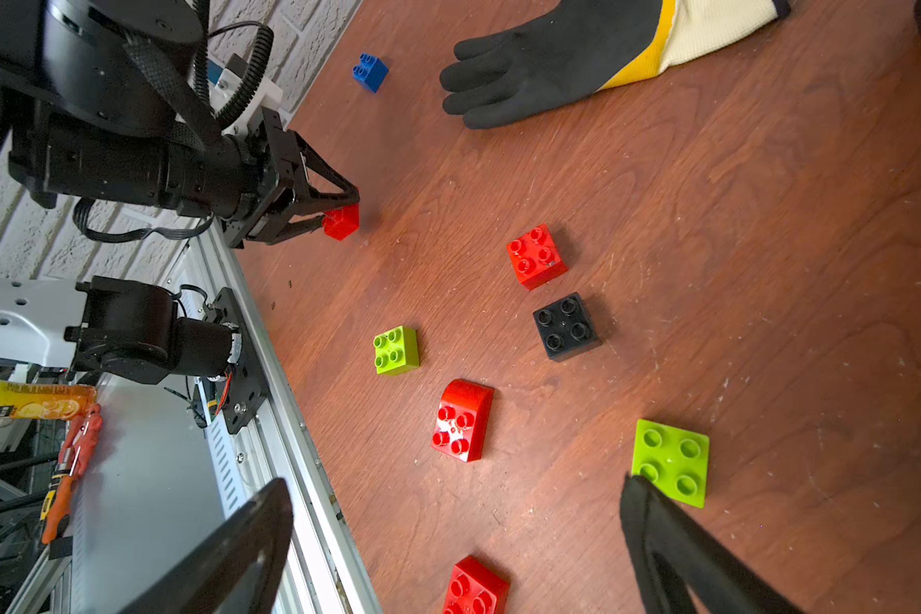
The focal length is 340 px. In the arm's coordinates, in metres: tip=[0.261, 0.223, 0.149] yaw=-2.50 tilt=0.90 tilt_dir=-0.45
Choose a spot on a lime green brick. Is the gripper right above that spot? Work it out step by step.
Lime green brick: at (669, 451)
Where the gripper would land: (575, 455)
Error right in the picture ≈ 0.051 m
Error up in the picture ≈ 0.006 m
Picture right, in the arm's axes = (cos(yaw), sin(yaw)) = (cos(-2.50), sin(-2.50)) = (-0.801, -0.598)
Picture up, in the arm's axes = (-sin(yaw), cos(yaw)) = (0.598, -0.801)
Move = error right * picture right + error up * picture up = 0.051 * (-0.801, -0.598) + 0.006 * (0.598, -0.801) = (-0.037, -0.035) m
New position = tip + move = (0.261, 0.223) + (-0.037, -0.035) = (0.224, 0.188) m
Length of the move = sqrt((-0.037)^2 + (-0.035)^2) = 0.051 m
Lined up (within 0.02 m)? 0.051 >= 0.02, so no
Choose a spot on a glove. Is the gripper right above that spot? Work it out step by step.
Glove: at (594, 45)
Where the gripper would land: (575, 455)
Error right in the picture ≈ 0.041 m
Error up in the picture ≈ 0.265 m
Picture right, in the arm's axes = (cos(yaw), sin(yaw)) = (cos(-2.50), sin(-2.50)) = (-0.801, -0.598)
Picture up, in the arm's axes = (-sin(yaw), cos(yaw)) = (0.598, -0.801)
Move = error right * picture right + error up * picture up = 0.041 * (-0.801, -0.598) + 0.265 * (0.598, -0.801) = (0.126, -0.237) m
New position = tip + move = (0.261, 0.223) + (0.126, -0.237) = (0.387, -0.014) m
Length of the move = sqrt(0.126^2 + (-0.237)^2) = 0.268 m
Lined up (within 0.02 m)? 0.268 >= 0.02, so no
